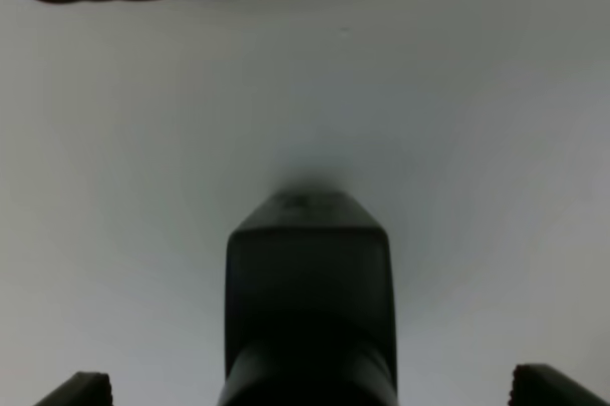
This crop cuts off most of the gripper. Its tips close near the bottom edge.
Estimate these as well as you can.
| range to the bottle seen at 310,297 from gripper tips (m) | 0.02 |
